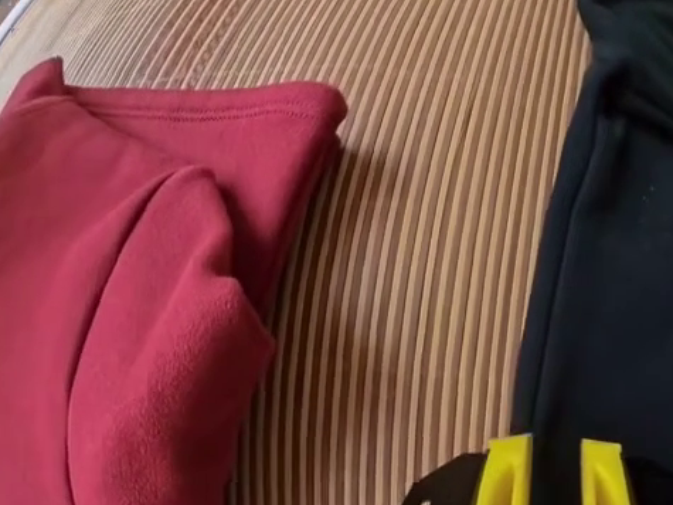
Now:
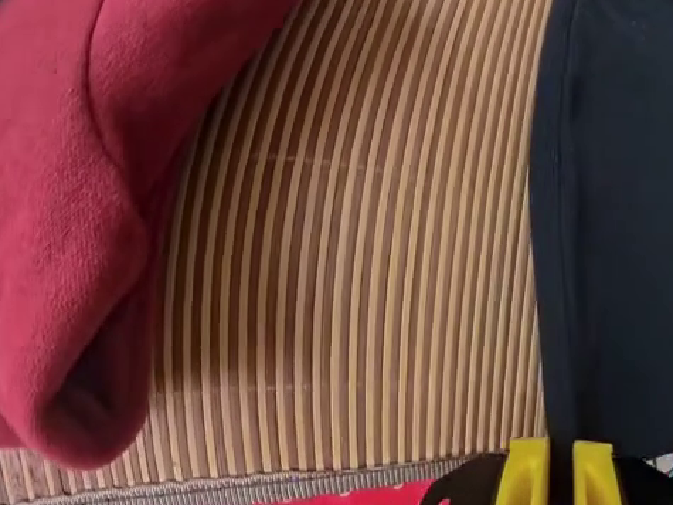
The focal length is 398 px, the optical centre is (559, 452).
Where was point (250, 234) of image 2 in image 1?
out of view
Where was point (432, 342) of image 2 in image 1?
out of view
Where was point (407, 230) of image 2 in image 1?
out of view
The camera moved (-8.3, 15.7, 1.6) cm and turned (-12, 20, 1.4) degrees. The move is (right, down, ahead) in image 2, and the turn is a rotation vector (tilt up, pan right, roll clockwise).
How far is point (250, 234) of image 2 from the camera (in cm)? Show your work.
Same point in image 1: out of view, so can't triangulate
Estimated depth: about 13.4 cm
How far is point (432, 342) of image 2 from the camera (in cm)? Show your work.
Same point in image 1: out of view, so can't triangulate
Estimated depth: about 21.8 cm
